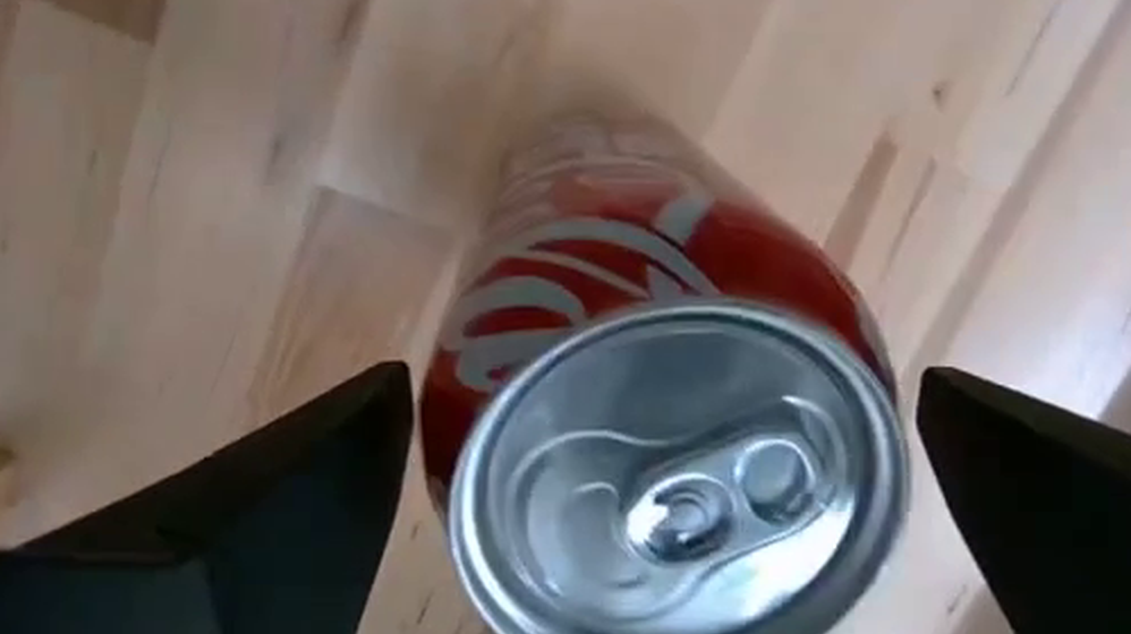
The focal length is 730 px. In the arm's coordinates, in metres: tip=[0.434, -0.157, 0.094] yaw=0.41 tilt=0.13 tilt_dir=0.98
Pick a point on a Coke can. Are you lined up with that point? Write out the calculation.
Coke can: at (669, 460)
Spot straight below the gripper: (685, 391)
Offset right in the picture ≈ -0.006 m
Offset up in the picture ≈ 0.001 m
Picture right, in the arm's axes = (cos(yaw), sin(yaw)) = (cos(0.41), sin(0.41)) = (0.917, 0.399)
Picture up, in the arm's axes = (-sin(yaw), cos(yaw)) = (-0.399, 0.917)
Move = offset right × picture right + offset up × picture up = -0.006 × (0.917, 0.399) + 0.001 × (-0.399, 0.917) = (-0.006, -0.001) m
New position = tip + move = (0.434, -0.157) + (-0.006, -0.001) = (0.428, -0.158) m
Length of the move = √((-0.006)² + (-0.001)²) = 0.006 m
Lined up (within 0.02 m)? 0.006 < 0.02, so yes
